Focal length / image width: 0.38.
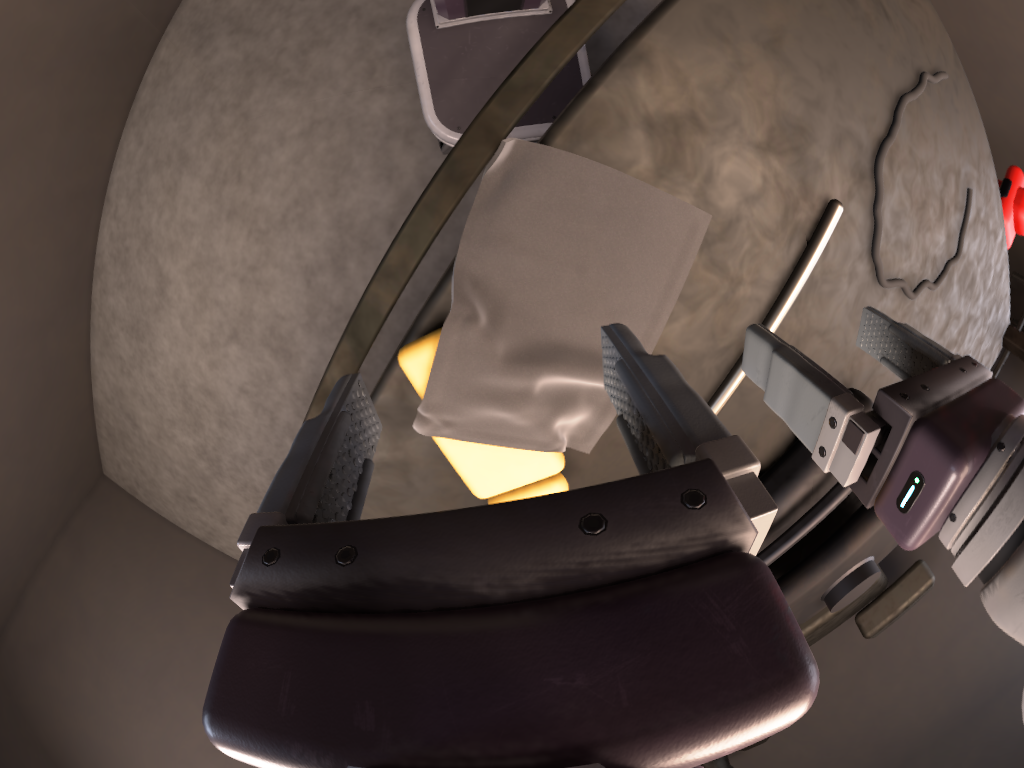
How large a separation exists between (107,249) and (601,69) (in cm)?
189.6

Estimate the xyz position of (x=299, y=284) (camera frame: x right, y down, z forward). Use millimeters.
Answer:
(-702, -329, 1132)

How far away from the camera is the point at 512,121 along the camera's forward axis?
0.967 ft

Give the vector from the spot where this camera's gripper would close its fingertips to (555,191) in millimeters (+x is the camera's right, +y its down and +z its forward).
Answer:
(52, -179, 183)

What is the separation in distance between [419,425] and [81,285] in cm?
187.8

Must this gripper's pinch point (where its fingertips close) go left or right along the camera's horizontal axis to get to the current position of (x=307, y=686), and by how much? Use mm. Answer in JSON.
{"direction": "left", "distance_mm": 18}

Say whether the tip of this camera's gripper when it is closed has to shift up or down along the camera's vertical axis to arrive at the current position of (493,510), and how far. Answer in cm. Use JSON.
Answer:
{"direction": "down", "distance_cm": 2.4}

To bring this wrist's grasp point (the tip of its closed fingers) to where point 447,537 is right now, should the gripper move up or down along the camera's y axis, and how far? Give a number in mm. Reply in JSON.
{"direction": "down", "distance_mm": 28}

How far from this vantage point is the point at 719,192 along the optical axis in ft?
1.12

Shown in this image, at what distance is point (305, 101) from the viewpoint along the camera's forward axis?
2.745 feet

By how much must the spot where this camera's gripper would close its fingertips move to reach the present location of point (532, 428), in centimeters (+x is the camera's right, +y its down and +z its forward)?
(3.4, 5.1, 27.6)

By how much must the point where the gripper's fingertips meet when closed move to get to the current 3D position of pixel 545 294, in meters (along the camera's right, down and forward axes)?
(0.045, -0.089, 0.235)

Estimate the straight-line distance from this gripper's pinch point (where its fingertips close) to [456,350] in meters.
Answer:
0.23

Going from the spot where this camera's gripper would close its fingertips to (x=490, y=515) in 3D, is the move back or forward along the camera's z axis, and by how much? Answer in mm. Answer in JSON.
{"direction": "back", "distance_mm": 88}

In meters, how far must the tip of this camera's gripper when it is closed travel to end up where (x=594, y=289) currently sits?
0.27

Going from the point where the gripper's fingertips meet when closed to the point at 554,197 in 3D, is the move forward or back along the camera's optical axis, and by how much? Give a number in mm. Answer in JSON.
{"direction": "forward", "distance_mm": 186}

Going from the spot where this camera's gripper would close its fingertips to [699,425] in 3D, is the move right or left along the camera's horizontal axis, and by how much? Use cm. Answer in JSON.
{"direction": "right", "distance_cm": 5.6}

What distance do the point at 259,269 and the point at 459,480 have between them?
1096 mm

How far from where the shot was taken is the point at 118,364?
117.9 cm

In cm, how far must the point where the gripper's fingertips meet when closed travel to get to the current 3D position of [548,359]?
25.3
